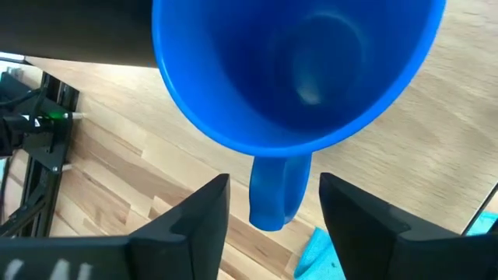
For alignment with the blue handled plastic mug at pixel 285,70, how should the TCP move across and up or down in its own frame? right: 0.010m, up: 0.042m
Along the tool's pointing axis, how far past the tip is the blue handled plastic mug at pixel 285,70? about 0.065m
